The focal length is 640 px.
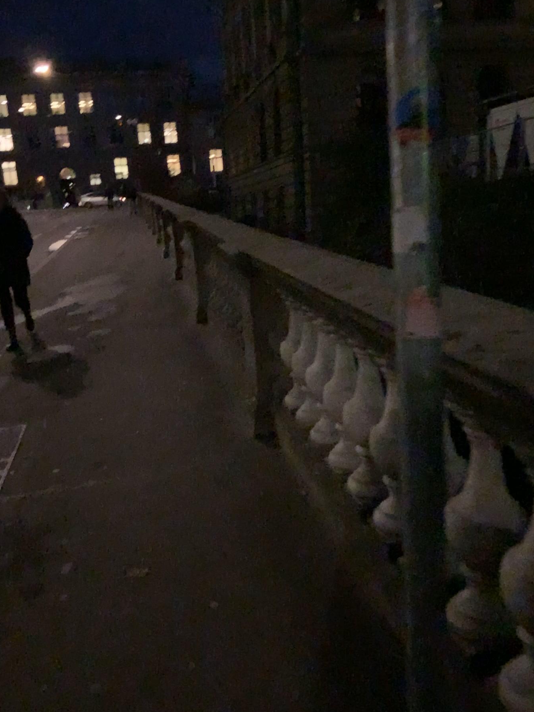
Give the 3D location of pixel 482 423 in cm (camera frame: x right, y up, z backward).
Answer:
(47, -15, -140)

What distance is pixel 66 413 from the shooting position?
4.24 metres

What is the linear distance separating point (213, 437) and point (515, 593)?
2465 millimetres

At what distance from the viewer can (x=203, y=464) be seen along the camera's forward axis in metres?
3.31

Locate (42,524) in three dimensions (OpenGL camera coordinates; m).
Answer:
(-1.00, -0.75, -2.85)

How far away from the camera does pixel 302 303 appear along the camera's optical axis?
8.85ft

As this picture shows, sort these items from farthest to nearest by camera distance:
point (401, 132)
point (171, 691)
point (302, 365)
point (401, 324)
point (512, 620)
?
1. point (302, 365)
2. point (171, 691)
3. point (512, 620)
4. point (401, 324)
5. point (401, 132)

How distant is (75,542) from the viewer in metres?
2.67

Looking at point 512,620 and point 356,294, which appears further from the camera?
point 356,294

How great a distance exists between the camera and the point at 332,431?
2.65 meters

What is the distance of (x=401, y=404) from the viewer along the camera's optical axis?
108cm

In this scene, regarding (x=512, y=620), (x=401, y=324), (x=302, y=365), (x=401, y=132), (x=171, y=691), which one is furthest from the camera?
(x=302, y=365)

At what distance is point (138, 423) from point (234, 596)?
1894mm

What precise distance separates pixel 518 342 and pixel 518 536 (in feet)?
1.64

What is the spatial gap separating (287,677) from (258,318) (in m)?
2.05

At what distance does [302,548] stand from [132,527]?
0.76m

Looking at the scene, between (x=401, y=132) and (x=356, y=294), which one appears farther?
(x=356, y=294)

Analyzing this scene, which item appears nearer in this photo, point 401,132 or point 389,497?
point 401,132

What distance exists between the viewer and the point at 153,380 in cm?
477

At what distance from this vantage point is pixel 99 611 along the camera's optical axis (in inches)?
88.0

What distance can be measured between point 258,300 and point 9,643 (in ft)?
6.70

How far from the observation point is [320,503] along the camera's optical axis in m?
2.67

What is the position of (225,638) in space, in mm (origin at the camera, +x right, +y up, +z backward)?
(-133, -898, -2047)
